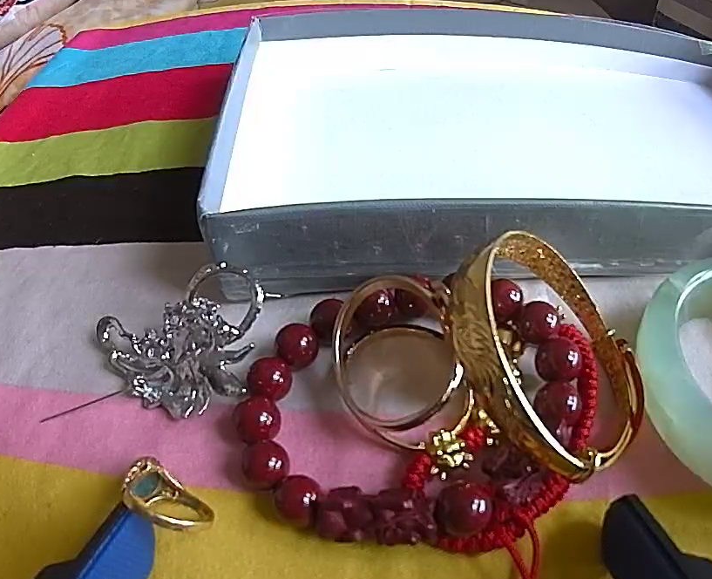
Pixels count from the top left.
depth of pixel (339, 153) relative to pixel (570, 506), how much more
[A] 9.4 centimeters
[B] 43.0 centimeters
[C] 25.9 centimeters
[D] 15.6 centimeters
A
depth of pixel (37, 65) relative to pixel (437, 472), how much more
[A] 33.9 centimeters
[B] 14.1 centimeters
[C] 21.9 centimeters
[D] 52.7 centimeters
D
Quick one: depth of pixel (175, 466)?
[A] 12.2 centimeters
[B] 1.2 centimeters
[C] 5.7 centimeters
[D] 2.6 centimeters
A
